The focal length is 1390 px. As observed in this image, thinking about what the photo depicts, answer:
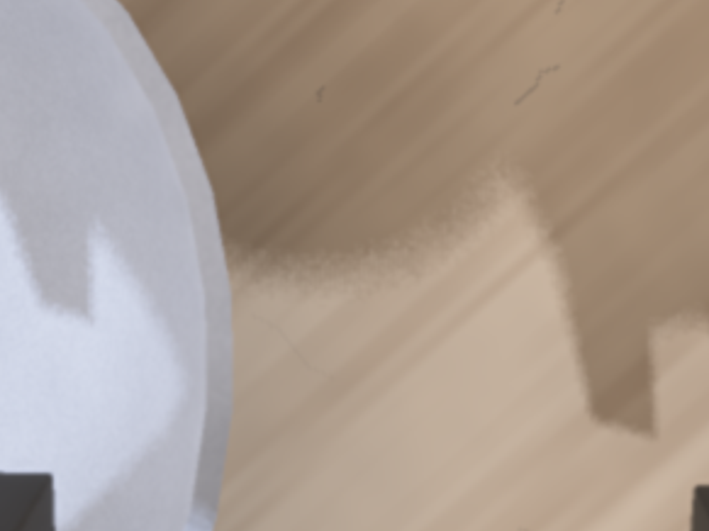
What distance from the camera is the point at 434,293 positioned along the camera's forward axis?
174 mm

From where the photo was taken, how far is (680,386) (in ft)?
0.54

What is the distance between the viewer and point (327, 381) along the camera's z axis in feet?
0.58

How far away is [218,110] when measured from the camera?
18.5 centimetres

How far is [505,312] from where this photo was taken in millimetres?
171

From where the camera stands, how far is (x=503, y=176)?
0.17 meters
